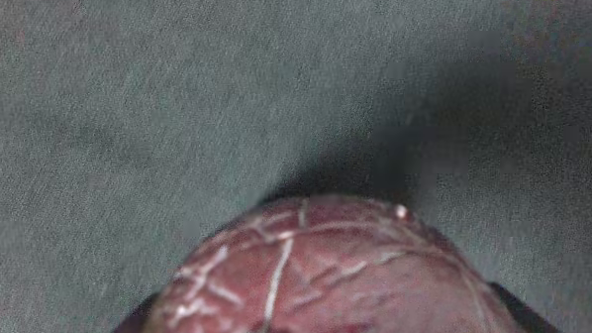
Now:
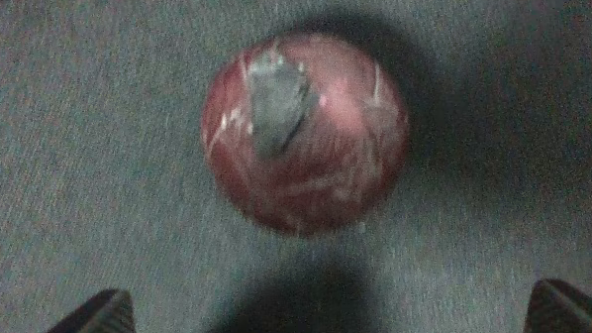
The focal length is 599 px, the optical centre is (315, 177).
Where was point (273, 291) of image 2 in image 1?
[336, 161]
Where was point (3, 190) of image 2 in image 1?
[144, 53]
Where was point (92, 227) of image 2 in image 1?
[207, 91]
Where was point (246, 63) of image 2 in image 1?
moved
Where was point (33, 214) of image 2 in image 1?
[164, 75]
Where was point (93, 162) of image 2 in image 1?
[215, 41]
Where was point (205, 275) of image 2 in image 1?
[287, 140]
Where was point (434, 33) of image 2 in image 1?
out of view
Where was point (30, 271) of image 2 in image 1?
[155, 117]
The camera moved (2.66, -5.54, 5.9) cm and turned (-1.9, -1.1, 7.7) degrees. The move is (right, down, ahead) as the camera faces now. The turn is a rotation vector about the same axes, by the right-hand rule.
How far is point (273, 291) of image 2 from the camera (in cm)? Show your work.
Same point in image 1: (336, 161)
Lens distortion: small
Without the rotation = (336, 161) rotated by (1.9, 1.1, -7.7) degrees = (344, 138)
Disparity in y = 138 - 291 = -153 px
Pixels from centre = 138 - 177 = -39 px
Depth = (focal length * move down - pixels from centre * move ahead) / disparity = (599 * (-5.54) - (-39) * 5.9) / (-153) = (-3318.46 - (-230.1)) / (-153) = -3088.36 / (-153) = 20.2 cm
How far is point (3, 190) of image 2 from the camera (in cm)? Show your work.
Same point in image 1: (144, 53)
Lens distortion: small
Without the rotation = (144, 53) rotated by (1.9, 1.1, -7.7) degrees = (139, 56)
Disparity in x = 139 - 3 = 136 px
Pixels from centre = 139 - 315 = -176 px
Depth = (focal length * move right - pixels from centre * move ahead) / disparity = (599 * 2.66 - (-176) * 5.9) / 136 = (1593.34 - (-1038.4)) / 136 = 2631.74 / 136 = 19.4 cm
